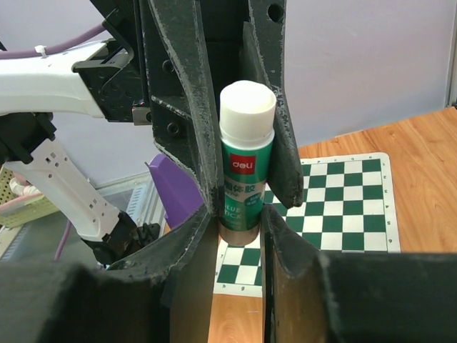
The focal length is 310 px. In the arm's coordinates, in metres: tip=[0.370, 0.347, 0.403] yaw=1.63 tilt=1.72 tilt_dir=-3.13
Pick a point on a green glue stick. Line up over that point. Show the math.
Green glue stick: at (247, 99)
Going straight down, the gripper lands at: (239, 206)
Error right in the picture ≈ 0.023 m
Error up in the picture ≈ -0.017 m, ignoring height (the point only appears above the landing spot because of the viewpoint)
Picture right, in the arm's axes = (cos(yaw), sin(yaw)) = (cos(1.63), sin(1.63)) = (-0.059, 0.998)
Picture up, in the arm's axes = (-sin(yaw), cos(yaw)) = (-0.998, -0.059)
Move = error right × picture right + error up × picture up = 0.023 × (-0.059, 0.998) + (-0.017) × (-0.998, -0.059) = (0.016, 0.024) m
New position = tip + move = (0.370, 0.347) + (0.016, 0.024) = (0.386, 0.371) m
Distance to move = √(0.016² + 0.024²) = 0.029 m
Lined up before the move (within 0.02 m)? 0.029 ≥ 0.02, so no
